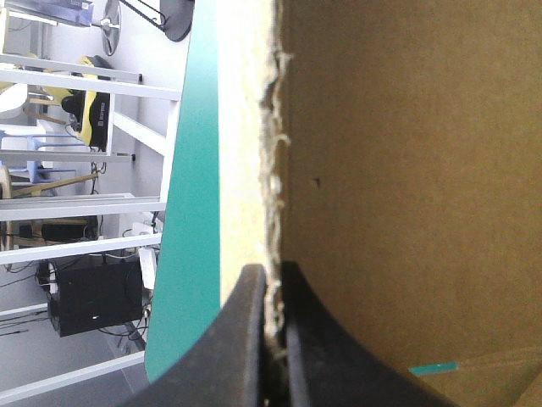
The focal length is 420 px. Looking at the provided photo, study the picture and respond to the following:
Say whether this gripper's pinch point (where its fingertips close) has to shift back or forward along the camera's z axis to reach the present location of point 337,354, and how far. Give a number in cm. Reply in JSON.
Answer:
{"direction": "back", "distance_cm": 4.7}

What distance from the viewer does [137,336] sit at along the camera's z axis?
2821 millimetres

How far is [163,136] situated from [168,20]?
2.380ft

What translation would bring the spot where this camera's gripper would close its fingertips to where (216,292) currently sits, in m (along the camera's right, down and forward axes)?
(-0.065, 0.103, 0.394)

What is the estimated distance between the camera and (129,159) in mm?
3304

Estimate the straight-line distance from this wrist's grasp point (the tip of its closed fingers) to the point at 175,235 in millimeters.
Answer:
506

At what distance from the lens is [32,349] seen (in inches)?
109.01

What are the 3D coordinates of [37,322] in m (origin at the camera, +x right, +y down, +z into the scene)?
(-1.615, 0.982, 2.971)

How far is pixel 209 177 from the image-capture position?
1.688ft

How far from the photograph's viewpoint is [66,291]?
92.05 inches

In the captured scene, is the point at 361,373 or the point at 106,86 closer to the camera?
the point at 361,373

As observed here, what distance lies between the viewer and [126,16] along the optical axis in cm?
332.4

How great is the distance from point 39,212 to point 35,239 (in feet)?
4.713

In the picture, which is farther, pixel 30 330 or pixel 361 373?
pixel 30 330

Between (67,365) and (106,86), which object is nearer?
(106,86)

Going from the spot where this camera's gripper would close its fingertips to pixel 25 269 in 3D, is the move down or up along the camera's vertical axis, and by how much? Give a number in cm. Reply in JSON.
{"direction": "down", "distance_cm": 60.1}

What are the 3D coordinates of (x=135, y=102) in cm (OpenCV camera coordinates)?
(-98.5, -60.2, 313.8)

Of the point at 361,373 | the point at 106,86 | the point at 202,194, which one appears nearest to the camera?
the point at 361,373

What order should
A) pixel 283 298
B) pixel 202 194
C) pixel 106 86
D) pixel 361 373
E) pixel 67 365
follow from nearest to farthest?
pixel 361 373, pixel 283 298, pixel 202 194, pixel 106 86, pixel 67 365

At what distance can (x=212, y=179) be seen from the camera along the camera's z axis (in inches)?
19.99

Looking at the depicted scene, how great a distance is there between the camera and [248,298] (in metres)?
0.094

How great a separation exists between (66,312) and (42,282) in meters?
0.315

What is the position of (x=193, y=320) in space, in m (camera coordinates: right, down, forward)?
(-0.100, 0.185, 0.568)

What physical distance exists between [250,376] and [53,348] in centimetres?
329.9

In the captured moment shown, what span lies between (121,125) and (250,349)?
334.9 centimetres

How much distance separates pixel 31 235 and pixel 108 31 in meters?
1.780

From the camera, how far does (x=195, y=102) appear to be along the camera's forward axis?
53.8 cm
